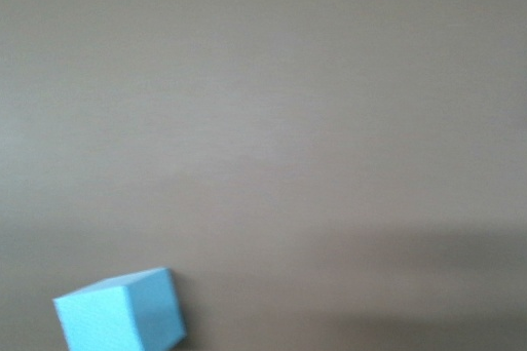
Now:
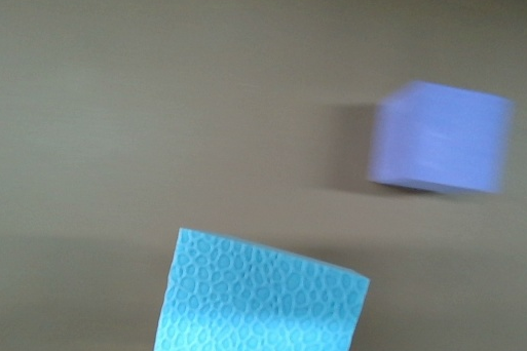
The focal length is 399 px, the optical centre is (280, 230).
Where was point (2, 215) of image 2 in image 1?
[225, 181]
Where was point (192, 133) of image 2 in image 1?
[392, 84]
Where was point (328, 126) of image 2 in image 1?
out of view
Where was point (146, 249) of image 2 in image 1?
[351, 205]
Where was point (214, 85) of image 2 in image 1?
[413, 31]
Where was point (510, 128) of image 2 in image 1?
out of view
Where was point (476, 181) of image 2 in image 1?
out of view
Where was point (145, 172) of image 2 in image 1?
[347, 129]
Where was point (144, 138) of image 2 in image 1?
[345, 95]
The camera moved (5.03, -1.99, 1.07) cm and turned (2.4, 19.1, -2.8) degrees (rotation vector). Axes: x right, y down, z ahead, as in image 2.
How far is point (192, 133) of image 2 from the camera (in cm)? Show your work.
Same point in image 1: (392, 84)
Lens distortion: small
With the camera's turn undone = (392, 84) rotated by (-2.4, -19.1, 2.8) degrees = (262, 110)
Parallax in x = 262 - 192 = 70 px
Pixels from centre = 262 - 280 = -18 px
Depth = (focal length * move right - pixels from centre * move ahead) / parallax = (399 * 5.03 - (-18) * 1.07) / 70 = (2006.97 - (-19.26)) / 70 = 2026.23 / 70 = 28.9 cm
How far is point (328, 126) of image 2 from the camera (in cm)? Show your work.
Same point in image 1: out of view, so can't triangulate
Depth by eye ~ 29.7 cm
